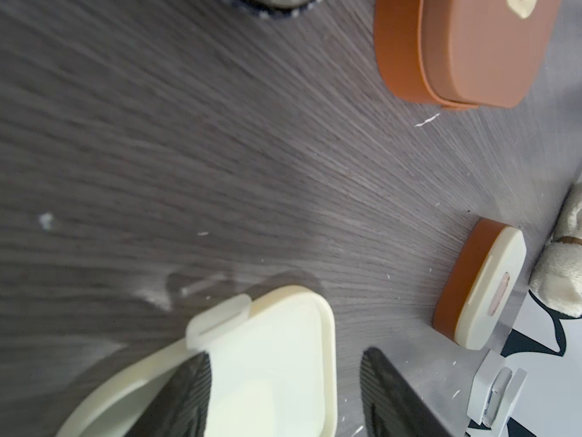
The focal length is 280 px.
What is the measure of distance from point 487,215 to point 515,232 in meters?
0.028

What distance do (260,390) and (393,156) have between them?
0.114 metres

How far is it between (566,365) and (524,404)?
0.118 m

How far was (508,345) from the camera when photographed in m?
0.686

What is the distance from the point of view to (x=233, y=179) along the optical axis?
3.32 inches

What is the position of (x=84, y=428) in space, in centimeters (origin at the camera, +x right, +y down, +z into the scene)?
(-5.6, 5.3, 7.6)

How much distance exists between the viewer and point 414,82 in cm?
10.6

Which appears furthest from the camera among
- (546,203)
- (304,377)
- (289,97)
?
(546,203)

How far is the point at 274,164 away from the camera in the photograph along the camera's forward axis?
9.3 cm

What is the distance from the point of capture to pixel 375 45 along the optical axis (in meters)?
0.104

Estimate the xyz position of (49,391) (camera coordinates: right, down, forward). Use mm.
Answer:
(-60, 40, 70)

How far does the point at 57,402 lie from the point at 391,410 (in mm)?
85

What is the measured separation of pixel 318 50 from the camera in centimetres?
9.0

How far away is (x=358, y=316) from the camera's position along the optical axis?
164 millimetres

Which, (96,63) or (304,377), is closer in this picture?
(96,63)

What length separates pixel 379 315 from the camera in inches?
7.15

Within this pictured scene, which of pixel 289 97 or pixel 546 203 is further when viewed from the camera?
pixel 546 203

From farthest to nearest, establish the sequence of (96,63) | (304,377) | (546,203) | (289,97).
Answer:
1. (546,203)
2. (304,377)
3. (289,97)
4. (96,63)

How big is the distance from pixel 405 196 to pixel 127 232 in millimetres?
135

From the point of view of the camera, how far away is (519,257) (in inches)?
10.75

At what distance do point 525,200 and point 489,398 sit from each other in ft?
1.170

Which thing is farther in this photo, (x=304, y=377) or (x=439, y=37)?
(x=304, y=377)

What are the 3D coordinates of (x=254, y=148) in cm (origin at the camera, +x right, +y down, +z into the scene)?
(-1.1, -2.0, 8.6)
